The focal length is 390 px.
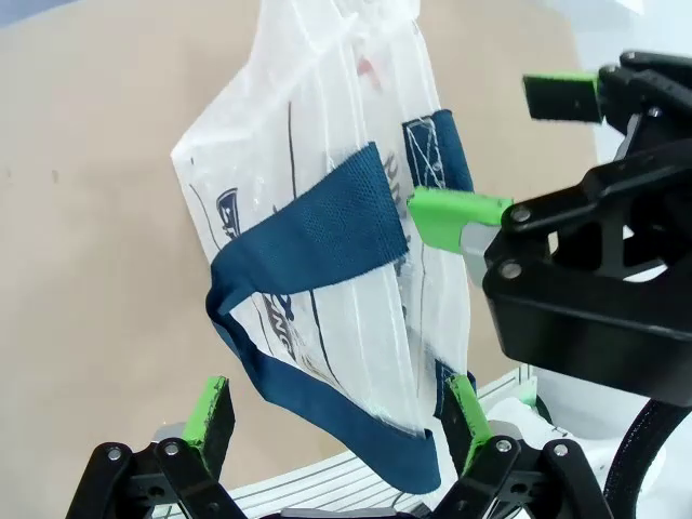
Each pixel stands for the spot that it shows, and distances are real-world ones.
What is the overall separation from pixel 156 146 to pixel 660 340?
397 millimetres

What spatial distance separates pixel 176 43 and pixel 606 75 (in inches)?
14.97

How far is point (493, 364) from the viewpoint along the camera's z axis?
551 mm

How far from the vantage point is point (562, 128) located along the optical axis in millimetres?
553

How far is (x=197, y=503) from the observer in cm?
7.1

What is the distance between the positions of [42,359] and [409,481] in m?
0.379

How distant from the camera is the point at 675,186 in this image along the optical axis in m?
0.077

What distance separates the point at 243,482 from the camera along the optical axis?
418 mm

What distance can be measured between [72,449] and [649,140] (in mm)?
533

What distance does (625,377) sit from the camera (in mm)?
72

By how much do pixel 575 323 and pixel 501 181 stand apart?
48.1 cm

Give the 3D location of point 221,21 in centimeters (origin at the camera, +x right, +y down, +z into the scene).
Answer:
(-13.1, -25.6, 34.2)

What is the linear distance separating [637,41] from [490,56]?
2.001 ft

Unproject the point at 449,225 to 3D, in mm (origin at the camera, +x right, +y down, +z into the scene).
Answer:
(30, -12, 111)

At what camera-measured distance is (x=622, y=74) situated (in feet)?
0.359

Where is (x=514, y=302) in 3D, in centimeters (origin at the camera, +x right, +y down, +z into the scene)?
(3.8, 0.8, 8.2)

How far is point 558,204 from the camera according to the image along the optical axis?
0.086m

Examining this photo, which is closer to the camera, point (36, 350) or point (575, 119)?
point (575, 119)

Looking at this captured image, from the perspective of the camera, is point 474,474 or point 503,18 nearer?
point 474,474

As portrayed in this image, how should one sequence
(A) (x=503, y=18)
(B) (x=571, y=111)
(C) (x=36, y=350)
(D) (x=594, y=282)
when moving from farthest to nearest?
1. (A) (x=503, y=18)
2. (C) (x=36, y=350)
3. (B) (x=571, y=111)
4. (D) (x=594, y=282)

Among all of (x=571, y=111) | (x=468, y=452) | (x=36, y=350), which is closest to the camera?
(x=468, y=452)

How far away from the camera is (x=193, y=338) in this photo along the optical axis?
1.236ft

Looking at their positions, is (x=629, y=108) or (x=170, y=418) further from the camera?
(x=170, y=418)
